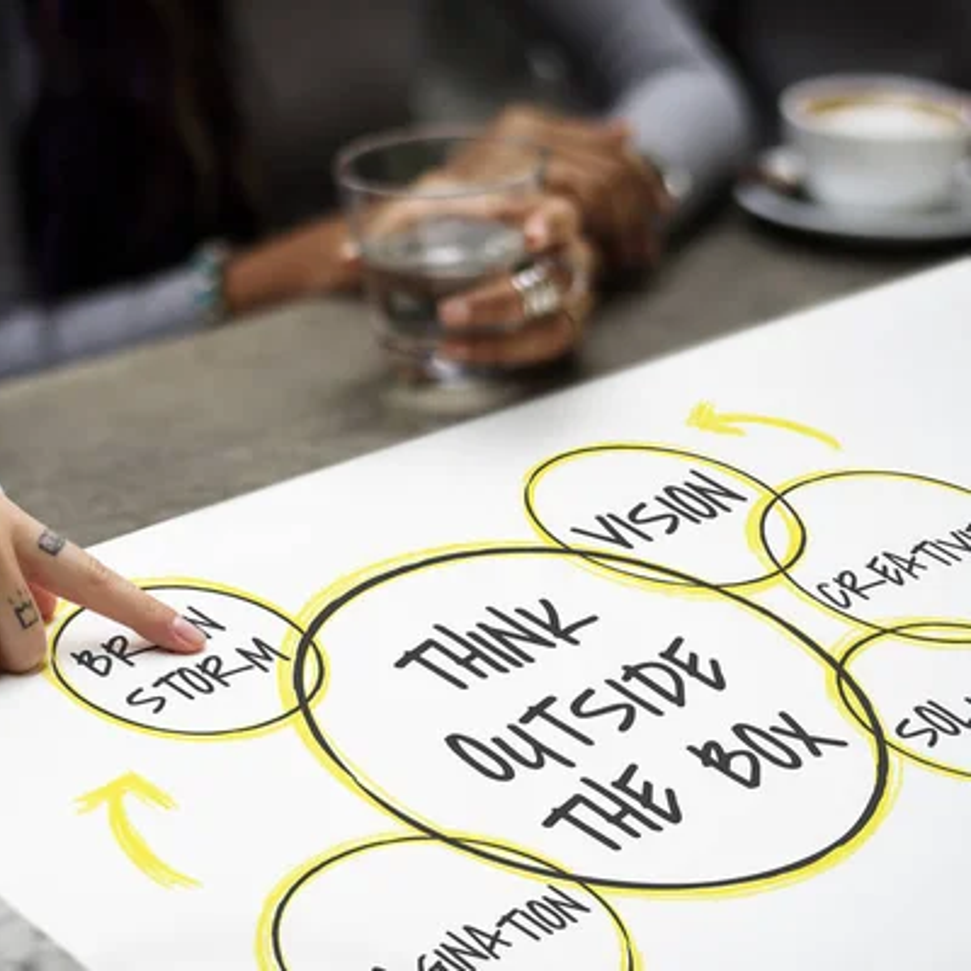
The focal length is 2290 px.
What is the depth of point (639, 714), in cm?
67.9
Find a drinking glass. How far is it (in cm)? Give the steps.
Pixel: (435, 234)
Endpoints: (418, 377), (447, 129)
Size in the image = √((447 − 418)² + (377 − 129)²) = 250 px
Actual size ≈ 10.0 cm
Depth = focal length × actual size ÷ size in the image = 2290 × 10.0 ÷ 250 = 91.6 cm
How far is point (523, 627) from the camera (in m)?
0.716
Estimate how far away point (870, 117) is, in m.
1.038
